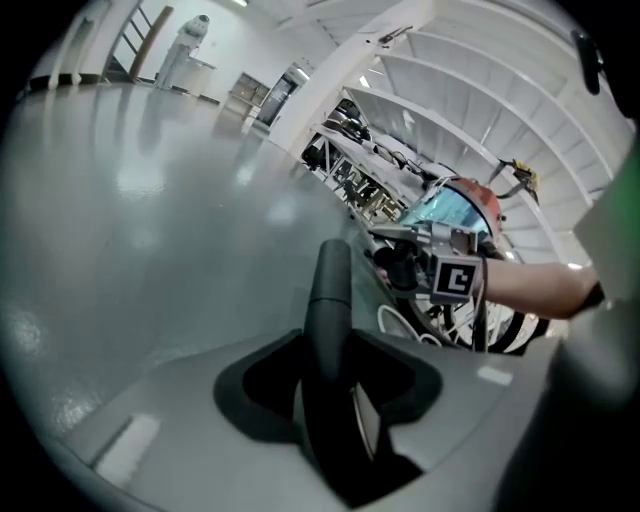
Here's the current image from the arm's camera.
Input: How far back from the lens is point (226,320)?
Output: 0.112 m.
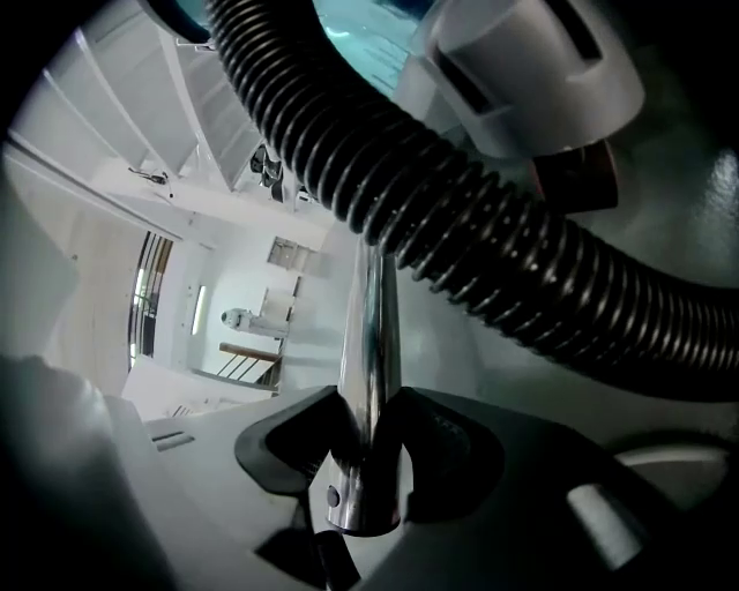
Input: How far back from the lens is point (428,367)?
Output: 0.147 m.
